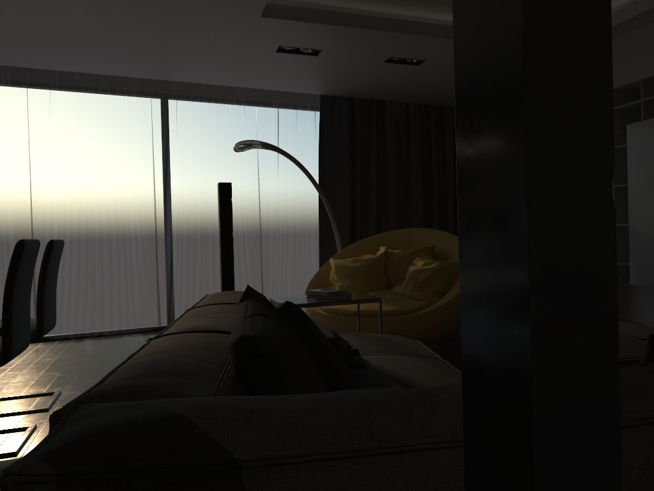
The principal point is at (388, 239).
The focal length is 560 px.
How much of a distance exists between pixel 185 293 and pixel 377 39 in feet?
11.1

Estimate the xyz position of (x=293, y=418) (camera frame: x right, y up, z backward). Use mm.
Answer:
(-132, -246, -776)

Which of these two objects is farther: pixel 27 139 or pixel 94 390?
pixel 27 139

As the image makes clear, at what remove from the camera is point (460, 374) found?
7.12 feet

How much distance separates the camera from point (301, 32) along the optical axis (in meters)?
4.29

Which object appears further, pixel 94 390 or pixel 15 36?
pixel 15 36

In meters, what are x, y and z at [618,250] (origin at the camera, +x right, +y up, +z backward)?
(1.91, -0.09, -4.67)

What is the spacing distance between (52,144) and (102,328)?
185cm

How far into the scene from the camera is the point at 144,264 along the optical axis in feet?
19.1

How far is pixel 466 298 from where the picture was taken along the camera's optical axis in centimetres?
44

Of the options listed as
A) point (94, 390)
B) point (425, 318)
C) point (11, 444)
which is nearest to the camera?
point (94, 390)

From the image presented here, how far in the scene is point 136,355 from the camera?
137 cm

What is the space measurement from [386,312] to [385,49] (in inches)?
86.4

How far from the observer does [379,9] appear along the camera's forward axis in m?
4.35

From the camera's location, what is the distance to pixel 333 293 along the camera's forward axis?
3.42 meters

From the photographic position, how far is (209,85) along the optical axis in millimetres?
6122

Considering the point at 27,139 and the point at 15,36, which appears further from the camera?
the point at 27,139

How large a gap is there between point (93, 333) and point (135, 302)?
0.48m

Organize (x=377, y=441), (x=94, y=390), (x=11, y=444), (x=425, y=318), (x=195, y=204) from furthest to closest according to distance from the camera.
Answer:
(x=195, y=204) > (x=425, y=318) > (x=11, y=444) > (x=94, y=390) > (x=377, y=441)

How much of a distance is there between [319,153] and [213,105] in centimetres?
124

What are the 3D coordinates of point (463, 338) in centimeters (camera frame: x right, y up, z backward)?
(6, -8, -44)

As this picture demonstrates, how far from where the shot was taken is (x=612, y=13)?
432 cm

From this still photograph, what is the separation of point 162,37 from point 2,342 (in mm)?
2702
